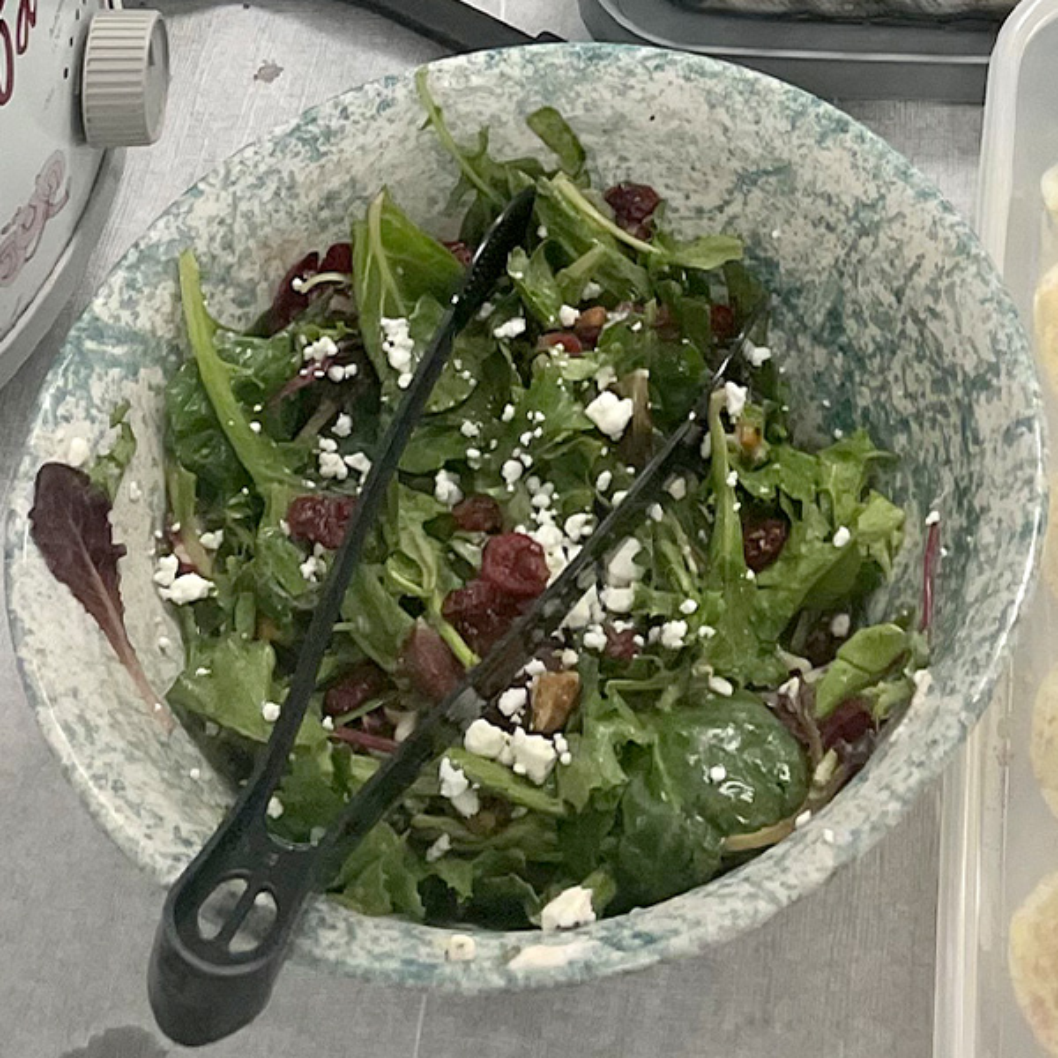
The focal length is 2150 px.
[INFO] the appliance knob major axis length: 4.3 centimetres
[INFO] length estimate for the tong handle: 5.7 centimetres
[INFO] the black plastic tongs overall length: 22.2 centimetres
[INFO] camera-to-appliance knob distance: 68.7 centimetres
[INFO] the tong handle grasp width: 3.0 centimetres
